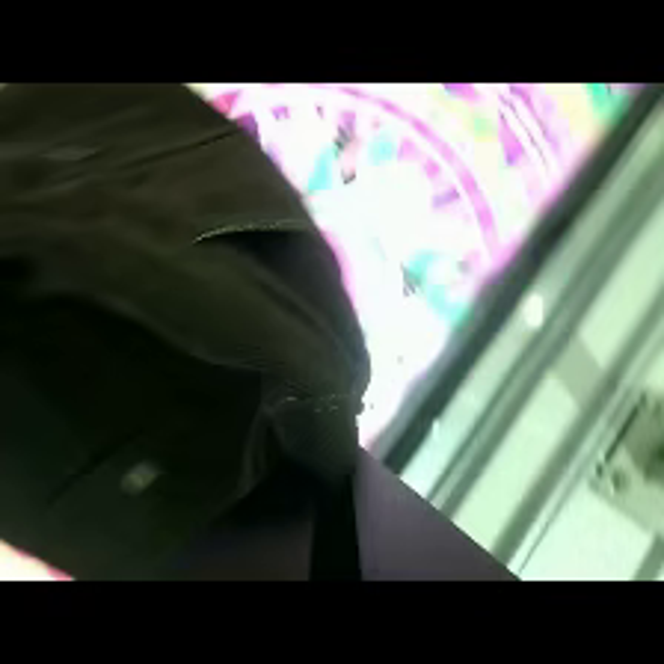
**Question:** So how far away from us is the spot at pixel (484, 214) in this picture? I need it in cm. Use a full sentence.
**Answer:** From the viewpoint of this photo, the spot at pixel (484, 214) is 52.2cm away.

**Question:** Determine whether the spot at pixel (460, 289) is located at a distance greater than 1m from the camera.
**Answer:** no

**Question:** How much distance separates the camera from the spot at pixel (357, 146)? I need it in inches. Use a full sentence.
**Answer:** The spot at pixel (357, 146) appears at a camera distance of 19.3in.

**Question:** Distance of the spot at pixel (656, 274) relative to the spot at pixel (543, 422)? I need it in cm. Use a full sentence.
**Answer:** The estimated distance from the spot at pixel (656, 274) to the spot at pixel (543, 422) is 15.8cm.

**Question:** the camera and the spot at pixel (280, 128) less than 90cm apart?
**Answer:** yes

